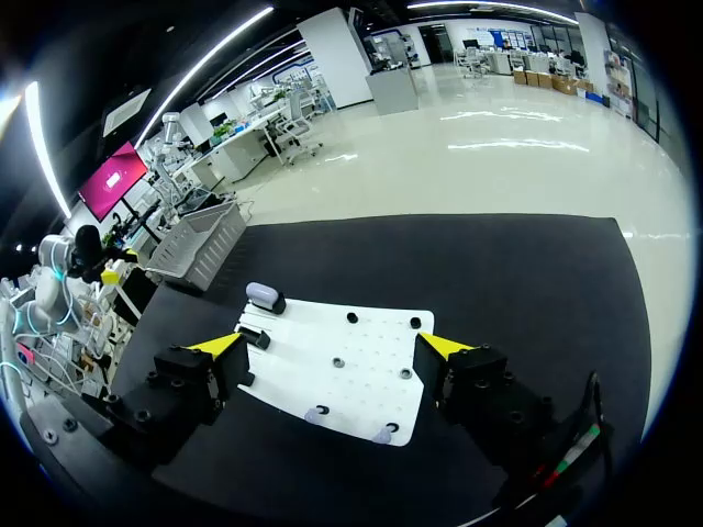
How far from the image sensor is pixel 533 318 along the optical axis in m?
0.192

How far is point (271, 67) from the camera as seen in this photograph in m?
4.609

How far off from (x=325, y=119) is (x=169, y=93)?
3.460m

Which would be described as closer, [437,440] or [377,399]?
[437,440]

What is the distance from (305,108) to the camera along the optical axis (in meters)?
4.534

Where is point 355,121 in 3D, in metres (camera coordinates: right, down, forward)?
(0.299, -2.362, 3.574)

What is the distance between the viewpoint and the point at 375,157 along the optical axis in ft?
7.576

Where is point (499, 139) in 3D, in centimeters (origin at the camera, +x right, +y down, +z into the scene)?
(166.1, -120.2, 174.8)

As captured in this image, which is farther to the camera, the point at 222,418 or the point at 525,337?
the point at 222,418

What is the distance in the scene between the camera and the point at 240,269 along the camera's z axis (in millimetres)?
464

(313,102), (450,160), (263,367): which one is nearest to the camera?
(263,367)

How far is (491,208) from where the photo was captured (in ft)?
4.154

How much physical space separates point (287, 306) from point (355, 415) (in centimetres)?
19.2

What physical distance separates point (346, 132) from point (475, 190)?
2491mm

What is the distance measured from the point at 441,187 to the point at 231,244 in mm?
1573

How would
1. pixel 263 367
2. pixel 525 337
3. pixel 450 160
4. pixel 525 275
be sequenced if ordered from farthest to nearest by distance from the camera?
pixel 450 160
pixel 263 367
pixel 525 275
pixel 525 337

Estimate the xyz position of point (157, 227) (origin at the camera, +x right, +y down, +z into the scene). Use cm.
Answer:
(-163.3, -25.8, 163.0)

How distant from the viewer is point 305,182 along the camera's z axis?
249.2cm

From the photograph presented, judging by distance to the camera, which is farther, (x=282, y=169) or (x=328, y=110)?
(x=328, y=110)

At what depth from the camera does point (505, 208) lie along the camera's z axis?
1.213 m

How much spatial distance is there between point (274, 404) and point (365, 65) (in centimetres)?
527.9

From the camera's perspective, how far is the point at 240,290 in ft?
1.372

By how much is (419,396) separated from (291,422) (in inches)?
5.95
